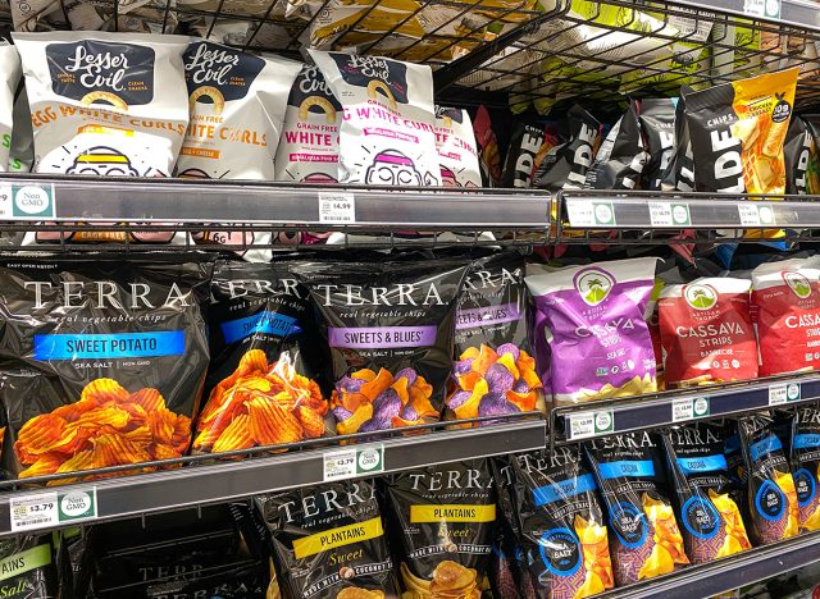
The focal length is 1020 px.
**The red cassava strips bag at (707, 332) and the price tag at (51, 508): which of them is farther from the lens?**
red cassava strips bag

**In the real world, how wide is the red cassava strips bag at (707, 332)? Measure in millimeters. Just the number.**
171

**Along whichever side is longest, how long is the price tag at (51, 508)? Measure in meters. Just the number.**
0.100

